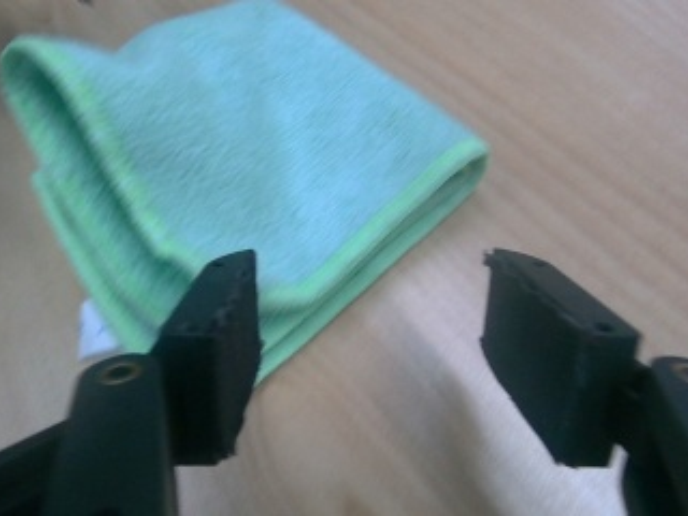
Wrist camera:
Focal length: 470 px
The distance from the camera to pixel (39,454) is 6.0cm.
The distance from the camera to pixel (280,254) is 14.2cm.
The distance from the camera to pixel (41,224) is 18.7cm.
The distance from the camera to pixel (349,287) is 15.2cm.
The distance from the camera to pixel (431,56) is 20.4cm.
